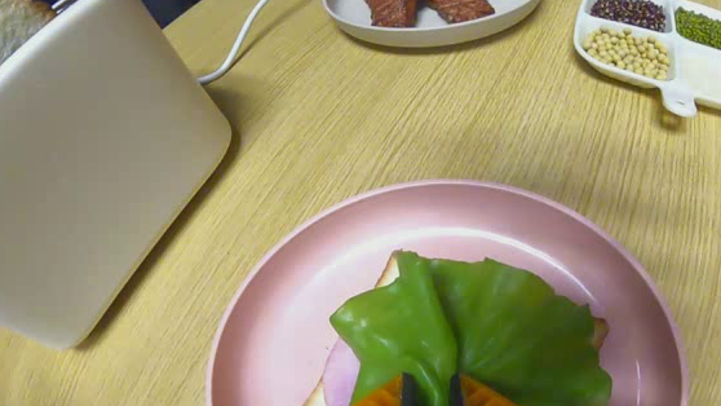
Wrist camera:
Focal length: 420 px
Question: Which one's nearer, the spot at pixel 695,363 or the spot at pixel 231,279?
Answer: the spot at pixel 695,363

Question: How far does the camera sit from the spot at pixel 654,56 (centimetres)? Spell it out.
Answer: twenty-three centimetres

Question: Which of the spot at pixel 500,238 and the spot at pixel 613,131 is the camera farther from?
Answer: the spot at pixel 613,131

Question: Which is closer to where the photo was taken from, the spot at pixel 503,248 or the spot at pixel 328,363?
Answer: the spot at pixel 328,363

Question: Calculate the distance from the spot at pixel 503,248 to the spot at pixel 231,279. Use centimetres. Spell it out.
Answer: fifteen centimetres

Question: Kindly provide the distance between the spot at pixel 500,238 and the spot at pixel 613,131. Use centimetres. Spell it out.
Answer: twelve centimetres

